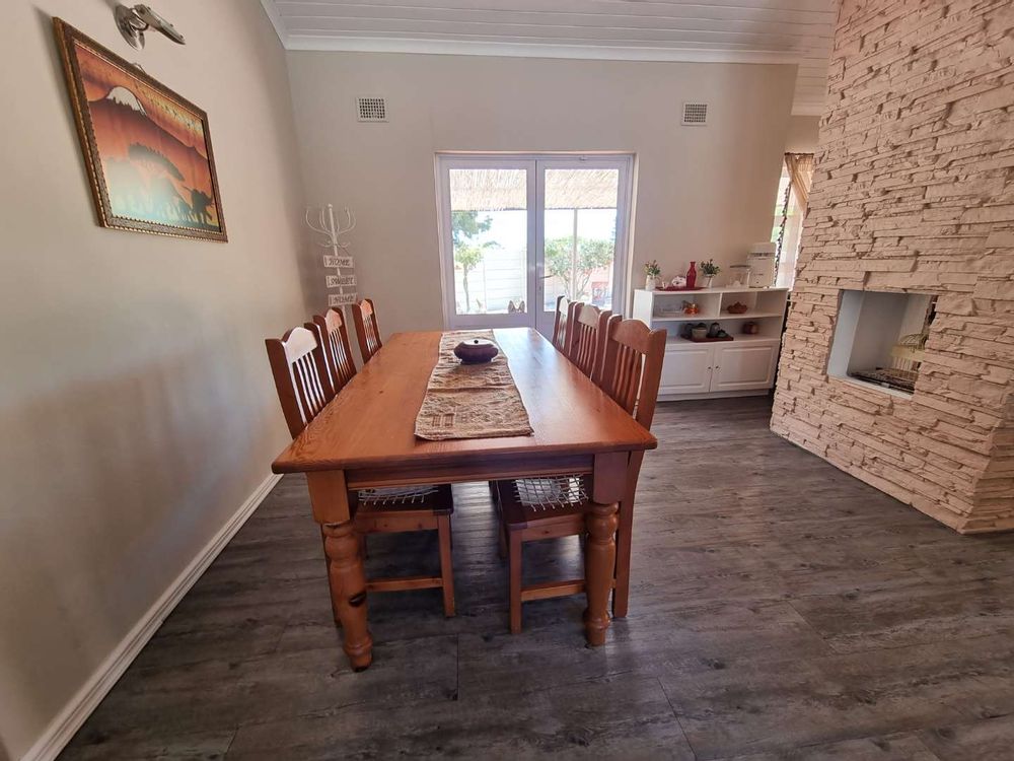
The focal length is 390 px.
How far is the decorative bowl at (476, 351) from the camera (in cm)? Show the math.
Edges: (455, 356), (497, 347)
Physical size ≈ 19.3 cm
Size in pixels = √((497 - 455)² + (356 - 347)²) = 43 px
Depth = focal length · physical size / size in pixels = 390 · 19.3 / 43 = 175.0 cm
